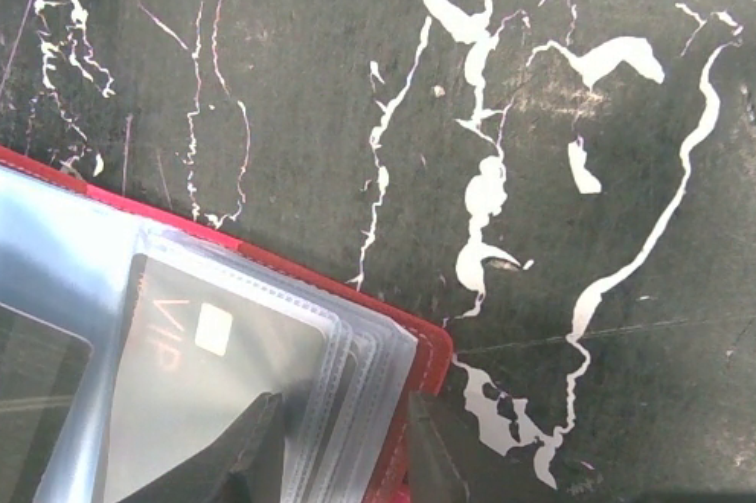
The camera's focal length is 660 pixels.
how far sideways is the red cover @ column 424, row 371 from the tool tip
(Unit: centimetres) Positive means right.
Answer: 2.4
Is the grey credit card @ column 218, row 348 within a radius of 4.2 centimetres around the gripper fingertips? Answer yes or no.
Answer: Yes.
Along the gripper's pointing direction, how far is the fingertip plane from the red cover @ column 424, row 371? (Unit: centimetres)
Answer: 0.6
